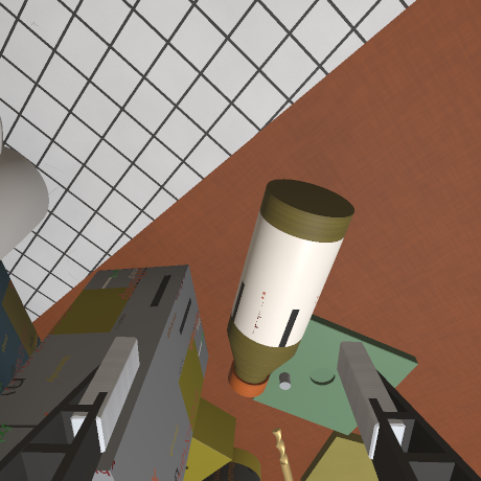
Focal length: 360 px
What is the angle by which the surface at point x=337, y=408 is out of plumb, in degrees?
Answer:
90°.
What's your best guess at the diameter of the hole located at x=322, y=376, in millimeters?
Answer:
20 millimeters.
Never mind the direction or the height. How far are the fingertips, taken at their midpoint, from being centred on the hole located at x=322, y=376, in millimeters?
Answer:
146 millimeters.
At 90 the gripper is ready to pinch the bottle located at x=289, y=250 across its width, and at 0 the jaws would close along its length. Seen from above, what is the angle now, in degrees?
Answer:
78°.
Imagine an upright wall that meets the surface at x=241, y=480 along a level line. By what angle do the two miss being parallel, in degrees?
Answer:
0°.
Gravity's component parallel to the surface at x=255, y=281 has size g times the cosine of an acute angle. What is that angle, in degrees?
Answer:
44°.
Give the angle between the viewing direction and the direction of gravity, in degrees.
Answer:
28°.
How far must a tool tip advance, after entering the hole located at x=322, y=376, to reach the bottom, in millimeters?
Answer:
3 millimeters.
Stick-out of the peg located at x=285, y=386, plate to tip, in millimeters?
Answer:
10 millimeters.
